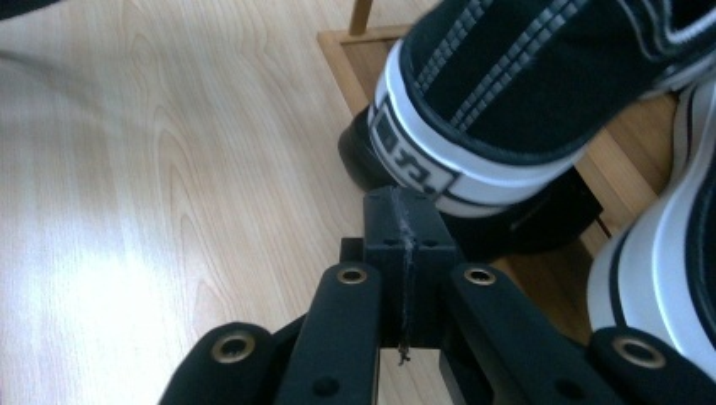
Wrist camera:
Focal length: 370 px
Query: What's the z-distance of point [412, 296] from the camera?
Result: Depth: 3 inches.
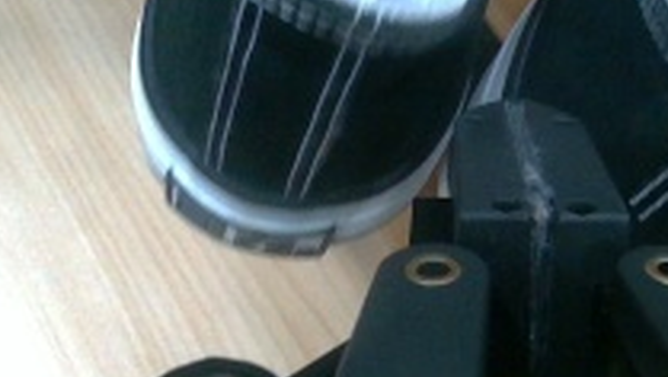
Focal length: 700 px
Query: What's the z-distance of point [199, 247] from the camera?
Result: Depth: 14 inches.
